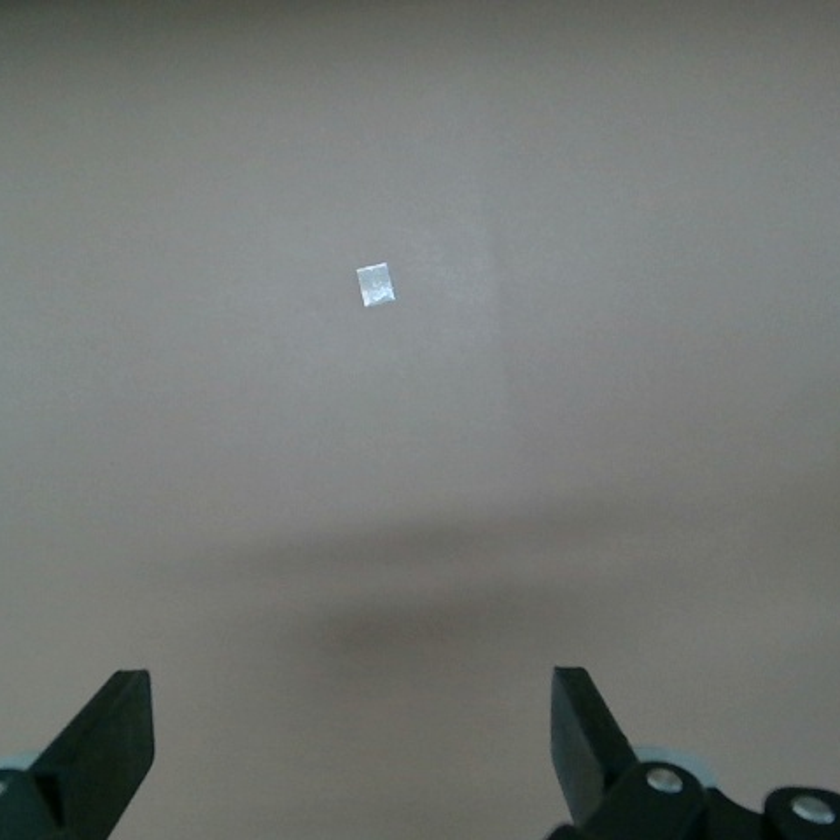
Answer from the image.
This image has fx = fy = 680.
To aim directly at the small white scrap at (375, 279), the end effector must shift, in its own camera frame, up.
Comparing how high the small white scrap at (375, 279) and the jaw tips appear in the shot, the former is higher.
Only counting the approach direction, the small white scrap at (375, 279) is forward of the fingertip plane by 371 millimeters.
